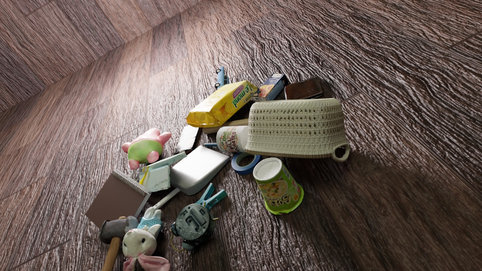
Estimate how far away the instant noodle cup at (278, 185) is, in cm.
79.7
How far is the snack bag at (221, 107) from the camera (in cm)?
118.8
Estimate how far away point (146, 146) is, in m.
1.185
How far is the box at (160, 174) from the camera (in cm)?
105.5
